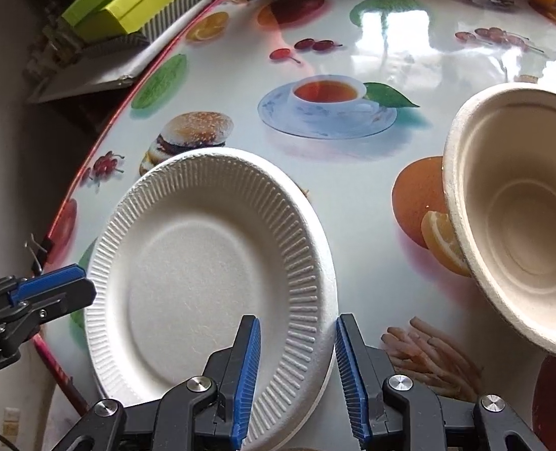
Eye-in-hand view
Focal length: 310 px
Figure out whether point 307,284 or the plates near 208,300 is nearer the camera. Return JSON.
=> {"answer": "point 307,284"}
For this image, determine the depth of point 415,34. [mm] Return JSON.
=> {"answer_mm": 222}
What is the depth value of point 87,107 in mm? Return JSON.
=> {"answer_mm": 825}
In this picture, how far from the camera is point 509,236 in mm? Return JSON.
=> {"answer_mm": 131}
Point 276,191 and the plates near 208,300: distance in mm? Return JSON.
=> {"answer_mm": 67}
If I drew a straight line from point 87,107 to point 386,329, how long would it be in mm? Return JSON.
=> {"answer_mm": 1057}
